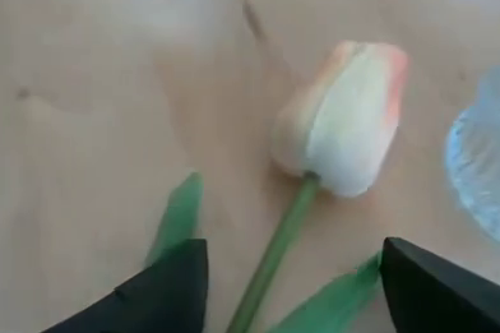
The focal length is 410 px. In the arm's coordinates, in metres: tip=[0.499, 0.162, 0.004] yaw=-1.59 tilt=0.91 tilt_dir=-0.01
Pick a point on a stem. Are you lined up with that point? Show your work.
Stem: pixel (285, 235)
Spot straight below the gripper: (290, 274)
Offset right in the image: about -0.001 m
Offset up in the image: about 0.011 m
Image right, in the arm's axes = (cos(yaw), sin(yaw)) = (cos(-1.59), sin(-1.59)) = (-0.019, -1.000)
Image up, in the arm's axes = (-sin(yaw), cos(yaw)) = (1.000, -0.019)
Move = offset right * image right + offset up * image up = -0.001 * (-0.019, -1.000) + 0.011 * (1.000, -0.019) = (0.011, 0.001) m
Goal = tip + move = (0.499, 0.162) + (0.011, 0.001) = (0.510, 0.163) m
Length of the move = sqrt(0.011^2 + 0.001^2) = 0.011 m
Lined up (within 0.02 m)? 0.011 < 0.02, so yes
